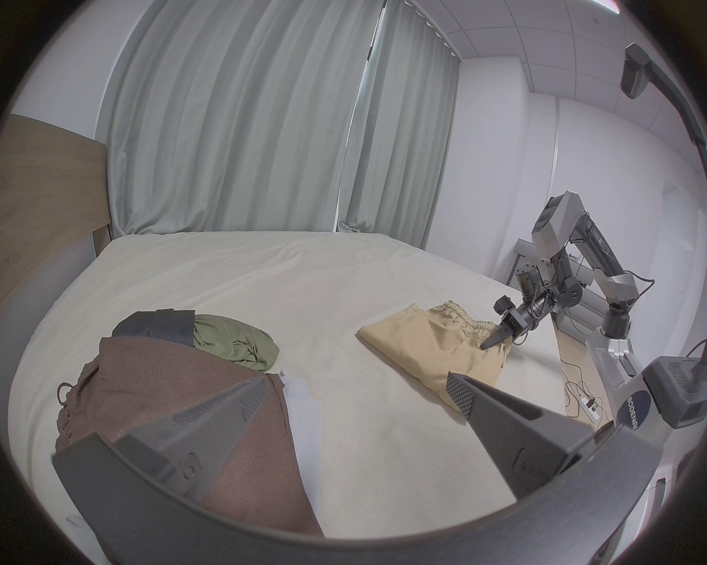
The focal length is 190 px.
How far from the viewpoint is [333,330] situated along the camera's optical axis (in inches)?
14.43

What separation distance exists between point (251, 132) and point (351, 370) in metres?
1.217

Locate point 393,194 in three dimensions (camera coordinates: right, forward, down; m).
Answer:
(0.375, 1.675, -0.829)

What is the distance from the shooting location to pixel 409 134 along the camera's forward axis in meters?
1.445

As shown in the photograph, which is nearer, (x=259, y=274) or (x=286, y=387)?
(x=286, y=387)

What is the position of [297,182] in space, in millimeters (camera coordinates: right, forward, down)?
(-359, 1109, -643)

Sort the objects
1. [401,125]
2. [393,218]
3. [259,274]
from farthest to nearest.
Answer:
[393,218] > [401,125] > [259,274]

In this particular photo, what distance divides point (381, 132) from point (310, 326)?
1572mm

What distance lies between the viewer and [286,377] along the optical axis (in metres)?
0.227

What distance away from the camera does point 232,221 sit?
0.969 m

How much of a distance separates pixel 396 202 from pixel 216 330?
6.049ft

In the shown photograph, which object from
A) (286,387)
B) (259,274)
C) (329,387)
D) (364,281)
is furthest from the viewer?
(364,281)

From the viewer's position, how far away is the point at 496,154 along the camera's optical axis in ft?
5.076

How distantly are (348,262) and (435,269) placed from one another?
48.1 cm

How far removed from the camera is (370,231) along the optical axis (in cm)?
172.1

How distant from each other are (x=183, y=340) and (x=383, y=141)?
1698mm

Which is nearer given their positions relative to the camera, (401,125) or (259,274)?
(259,274)

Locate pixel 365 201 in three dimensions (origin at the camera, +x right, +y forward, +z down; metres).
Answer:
(0.096, 1.498, -0.673)

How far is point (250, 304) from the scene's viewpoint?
381 millimetres

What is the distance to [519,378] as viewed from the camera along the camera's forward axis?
297mm

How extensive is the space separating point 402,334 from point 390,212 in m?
1.646

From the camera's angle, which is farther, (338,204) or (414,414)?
(338,204)

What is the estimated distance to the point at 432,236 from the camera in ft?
7.228
